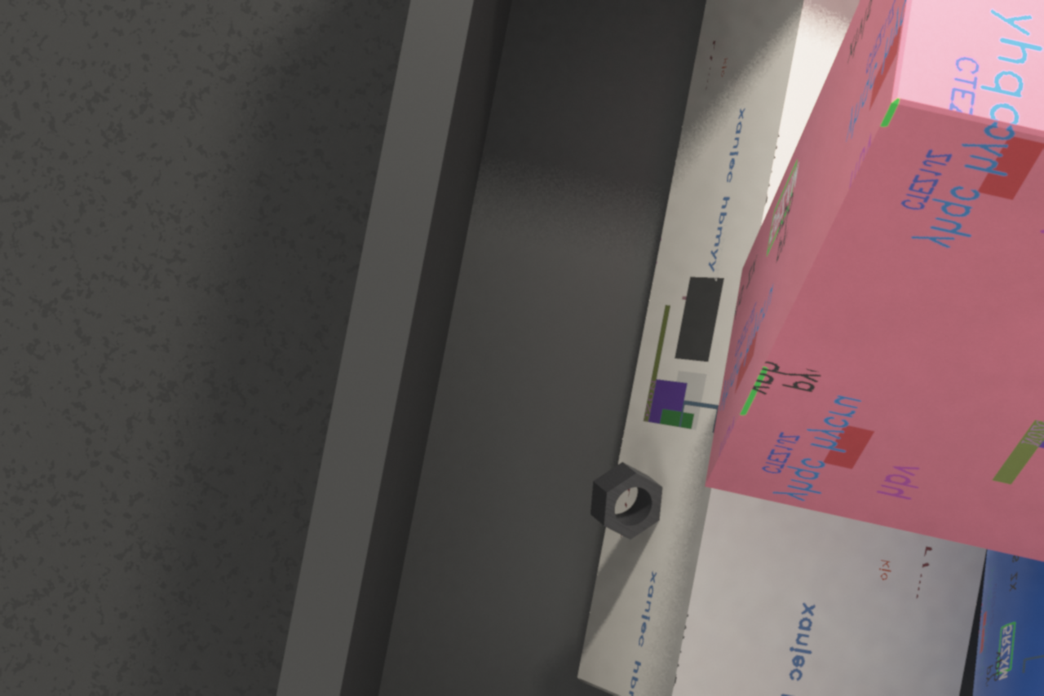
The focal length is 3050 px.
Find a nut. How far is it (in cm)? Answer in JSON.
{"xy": [638, 511], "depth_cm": 79.1}
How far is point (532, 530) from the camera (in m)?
0.851
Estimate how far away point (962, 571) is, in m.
0.782
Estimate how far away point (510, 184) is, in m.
0.854
